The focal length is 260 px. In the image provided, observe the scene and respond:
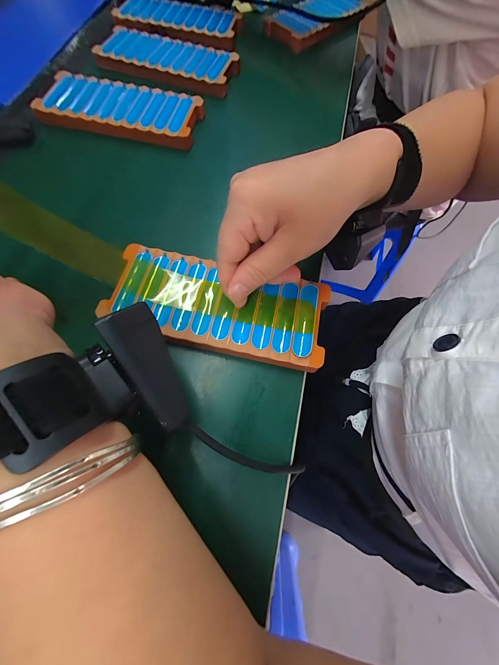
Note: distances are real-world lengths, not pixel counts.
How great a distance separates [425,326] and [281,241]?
0.122 m

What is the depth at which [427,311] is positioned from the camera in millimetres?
196

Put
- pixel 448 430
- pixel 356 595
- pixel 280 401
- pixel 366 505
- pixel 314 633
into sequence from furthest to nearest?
pixel 356 595
pixel 314 633
pixel 366 505
pixel 280 401
pixel 448 430

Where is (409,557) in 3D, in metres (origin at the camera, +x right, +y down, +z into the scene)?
(0.177, 0.249, 0.292)

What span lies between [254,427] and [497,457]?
132 mm

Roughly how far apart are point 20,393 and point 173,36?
0.495 metres

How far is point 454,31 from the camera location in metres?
0.305

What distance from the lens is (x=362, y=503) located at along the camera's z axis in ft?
0.970

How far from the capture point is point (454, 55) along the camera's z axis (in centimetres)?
34.0

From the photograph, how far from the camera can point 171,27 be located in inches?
14.20

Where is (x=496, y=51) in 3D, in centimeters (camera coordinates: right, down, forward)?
(30.8, -35.0, 32.8)

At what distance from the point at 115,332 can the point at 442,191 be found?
306 millimetres

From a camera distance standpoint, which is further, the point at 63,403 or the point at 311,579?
the point at 311,579

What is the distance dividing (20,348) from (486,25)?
1.750 feet

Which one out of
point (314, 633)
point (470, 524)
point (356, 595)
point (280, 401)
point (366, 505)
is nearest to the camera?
point (470, 524)

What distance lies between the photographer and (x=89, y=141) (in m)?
0.294

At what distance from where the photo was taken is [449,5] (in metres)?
0.283

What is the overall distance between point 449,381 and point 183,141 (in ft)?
1.076

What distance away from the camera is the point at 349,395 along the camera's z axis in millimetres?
343

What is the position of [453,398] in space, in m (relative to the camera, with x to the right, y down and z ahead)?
(0.118, 0.038, 0.152)

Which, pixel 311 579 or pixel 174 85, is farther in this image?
pixel 311 579

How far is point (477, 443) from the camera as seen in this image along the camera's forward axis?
0.135 m

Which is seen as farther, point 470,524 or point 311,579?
point 311,579
